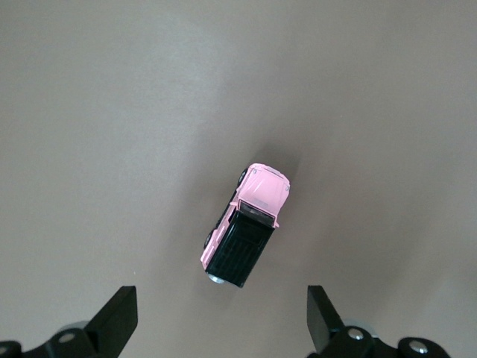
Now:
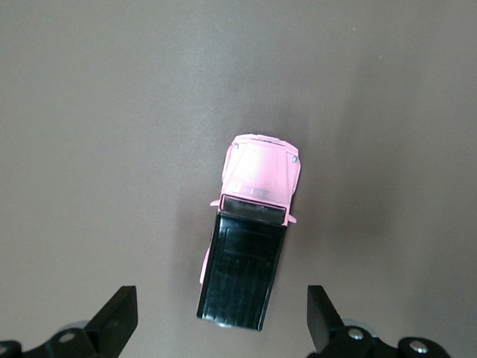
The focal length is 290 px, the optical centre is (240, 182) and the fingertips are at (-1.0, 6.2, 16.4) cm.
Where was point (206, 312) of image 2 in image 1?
[211, 269]
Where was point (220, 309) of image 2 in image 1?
[221, 270]
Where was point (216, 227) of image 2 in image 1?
[232, 218]
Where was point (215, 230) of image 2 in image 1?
[231, 219]
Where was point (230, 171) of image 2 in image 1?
[247, 186]
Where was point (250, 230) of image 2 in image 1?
[252, 226]
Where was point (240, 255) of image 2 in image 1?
[243, 239]
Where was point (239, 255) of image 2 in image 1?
[242, 239]
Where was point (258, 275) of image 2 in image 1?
[251, 254]
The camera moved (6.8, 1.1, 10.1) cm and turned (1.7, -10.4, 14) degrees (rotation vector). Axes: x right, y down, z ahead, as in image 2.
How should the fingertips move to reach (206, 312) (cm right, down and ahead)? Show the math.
Match in image 1: (211, 269)
Lens distortion: small
With the camera's turn undone = (211, 269) rotated by (-1.7, 10.4, -14) degrees = (287, 277)
Disparity in x = 287 - 206 = 81 px
Pixels from centre = 287 - 240 = 47 px
Depth = (focal length * move right - pixels from centre * move ahead) / disparity = (290 * 6.8 - 47 * 10.1) / 81 = (1972 - 474.7) / 81 = 1497.3 / 81 = 18.5 cm
Right of the camera = (x - centre x) * depth / focal length = (206 - 240) * 18.5 / 290 = -2.2 cm
Down from the camera = (y - centre y) * depth / focal length = (312 - 182) * 18.5 / 290 = 8.3 cm
Offset = (right, down, depth) - fingertips = (-2.2, 8.3, 18.5) - (-1.0, 6.2, 16.4) = (-1.2, 2.1, 2.1) cm
Would the fingertips close on that exact spot? no
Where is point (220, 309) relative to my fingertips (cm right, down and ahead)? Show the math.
Match in image 1: (221, 270)
Lens distortion: small
With the camera's turn undone = (221, 270) rotated by (-1.7, 10.4, -14) degrees = (297, 276)
Disparity in x = 297 - 220 = 77 px
Pixels from centre = 297 - 240 = 57 px
Depth = (focal length * move right - pixels from centre * move ahead) / disparity = (290 * 6.8 - 57 * 10.1) / 77 = (1972 - 575.7) / 77 = 1396.3 / 77 = 18.1 cm
Right of the camera = (x - centre x) * depth / focal length = (220 - 240) * 18.1 / 290 = -1.2 cm
Down from the camera = (y - centre y) * depth / focal length = (309 - 182) * 18.1 / 290 = 7.9 cm
Offset = (right, down, depth) - fingertips = (-1.2, 7.9, 18.1) - (-1.0, 6.2, 16.4) = (-0.2, 1.7, 1.7) cm
Would the fingertips close on that exact spot? no
